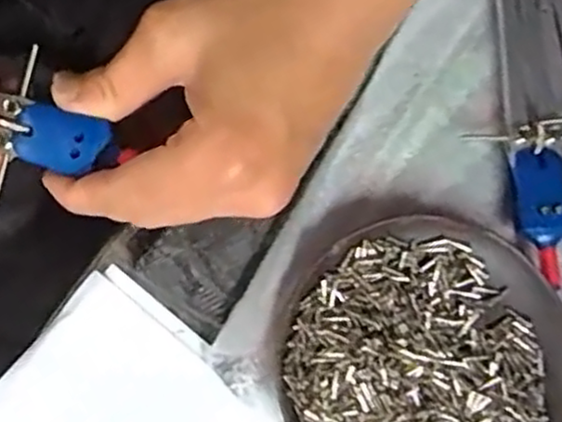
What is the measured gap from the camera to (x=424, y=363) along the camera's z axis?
0.974ft

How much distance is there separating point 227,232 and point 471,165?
11.5 cm

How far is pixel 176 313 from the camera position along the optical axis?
0.959 feet

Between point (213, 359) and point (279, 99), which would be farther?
point (213, 359)

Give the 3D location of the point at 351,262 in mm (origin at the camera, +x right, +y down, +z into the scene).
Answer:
(28, 21, 297)

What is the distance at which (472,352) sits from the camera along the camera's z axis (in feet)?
1.004

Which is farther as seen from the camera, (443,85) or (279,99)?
(443,85)

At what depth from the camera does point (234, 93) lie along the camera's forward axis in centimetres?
21.7

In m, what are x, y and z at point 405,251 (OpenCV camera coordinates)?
(0.050, 0.016, 0.303)

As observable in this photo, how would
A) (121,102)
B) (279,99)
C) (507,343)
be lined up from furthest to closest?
(507,343) > (121,102) > (279,99)

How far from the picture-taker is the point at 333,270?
0.966ft

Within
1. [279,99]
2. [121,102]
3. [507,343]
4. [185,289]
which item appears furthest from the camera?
[507,343]

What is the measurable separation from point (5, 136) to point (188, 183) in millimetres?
79

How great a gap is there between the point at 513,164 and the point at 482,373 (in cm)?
8.8

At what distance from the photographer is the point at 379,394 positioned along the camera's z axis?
29.0 cm

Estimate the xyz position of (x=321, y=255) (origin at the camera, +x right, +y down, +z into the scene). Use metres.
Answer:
(0.016, 0.018, 0.295)

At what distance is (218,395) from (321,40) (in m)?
0.147

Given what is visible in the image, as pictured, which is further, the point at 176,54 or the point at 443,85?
the point at 443,85

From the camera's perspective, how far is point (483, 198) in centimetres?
32.4

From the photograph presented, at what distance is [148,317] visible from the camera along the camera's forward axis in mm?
290

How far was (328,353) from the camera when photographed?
0.949 feet

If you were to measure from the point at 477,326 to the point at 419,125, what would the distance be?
0.089m

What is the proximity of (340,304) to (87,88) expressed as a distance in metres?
0.131
